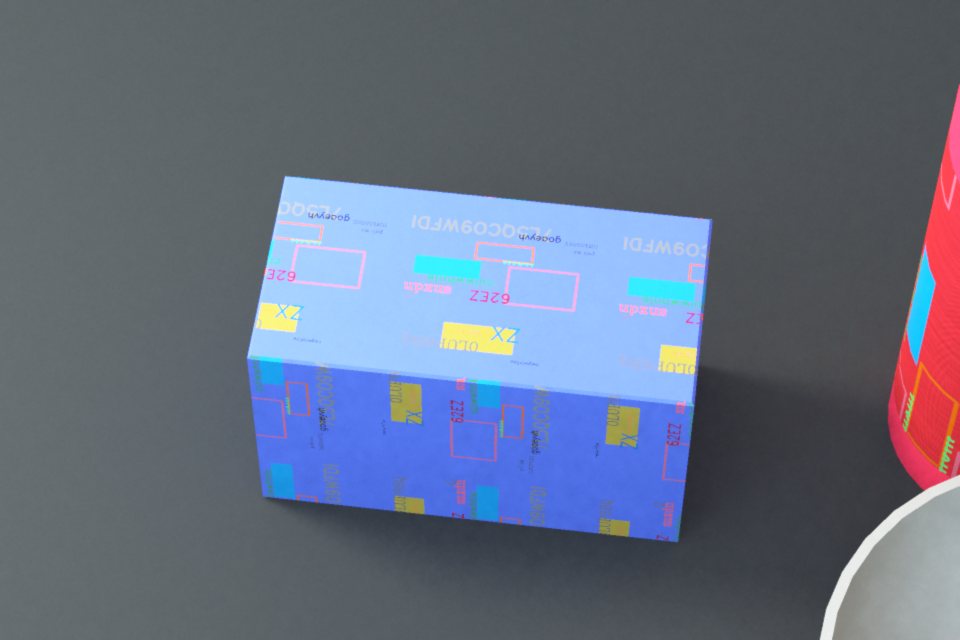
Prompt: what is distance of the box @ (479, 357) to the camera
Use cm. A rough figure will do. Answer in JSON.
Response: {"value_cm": 76}

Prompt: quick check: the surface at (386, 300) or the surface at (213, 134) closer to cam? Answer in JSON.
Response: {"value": "surface at (386, 300)"}

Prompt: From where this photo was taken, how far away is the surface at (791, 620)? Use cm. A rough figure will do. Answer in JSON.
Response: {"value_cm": 80}

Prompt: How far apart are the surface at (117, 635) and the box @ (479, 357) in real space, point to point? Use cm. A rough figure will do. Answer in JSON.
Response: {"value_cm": 13}

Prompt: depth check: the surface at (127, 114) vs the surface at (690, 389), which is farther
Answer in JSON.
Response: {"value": "surface at (127, 114)"}

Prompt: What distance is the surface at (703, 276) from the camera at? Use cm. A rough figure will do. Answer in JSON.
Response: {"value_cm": 78}

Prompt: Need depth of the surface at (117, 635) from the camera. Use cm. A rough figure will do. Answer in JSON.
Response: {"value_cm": 80}

